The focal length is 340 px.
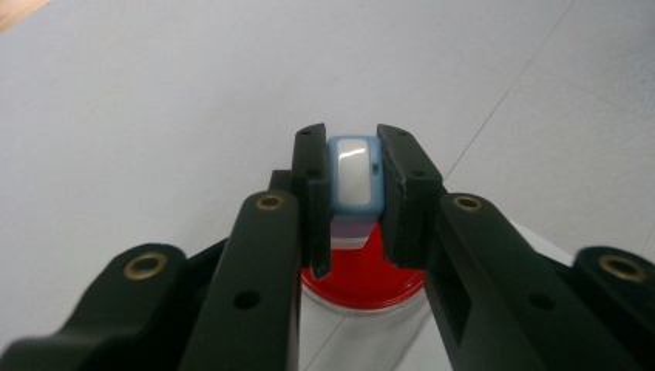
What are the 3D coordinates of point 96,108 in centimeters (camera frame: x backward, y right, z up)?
(-20.2, -14.1, 4.7)

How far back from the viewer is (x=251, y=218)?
0.073 m

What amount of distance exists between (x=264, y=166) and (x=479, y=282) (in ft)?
0.460

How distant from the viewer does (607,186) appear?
171mm

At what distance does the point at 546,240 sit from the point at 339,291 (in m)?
0.104

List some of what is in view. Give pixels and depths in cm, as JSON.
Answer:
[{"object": "red dish", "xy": [363, 279], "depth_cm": 14.6}]

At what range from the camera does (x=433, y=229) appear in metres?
0.085

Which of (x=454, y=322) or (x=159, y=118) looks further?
(x=159, y=118)

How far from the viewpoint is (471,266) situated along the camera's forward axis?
2.46 inches

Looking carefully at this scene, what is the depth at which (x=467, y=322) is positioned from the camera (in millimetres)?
65

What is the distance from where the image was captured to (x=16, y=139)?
196 millimetres

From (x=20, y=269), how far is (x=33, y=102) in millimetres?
105

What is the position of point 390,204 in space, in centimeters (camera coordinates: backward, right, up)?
(-9.5, 1.8, -0.5)

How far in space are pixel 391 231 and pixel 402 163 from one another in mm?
19

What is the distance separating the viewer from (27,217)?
0.582 feet

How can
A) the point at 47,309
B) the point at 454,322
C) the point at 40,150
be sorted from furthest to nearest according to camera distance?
1. the point at 40,150
2. the point at 47,309
3. the point at 454,322

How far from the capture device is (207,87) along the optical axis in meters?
0.205

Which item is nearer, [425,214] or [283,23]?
[425,214]
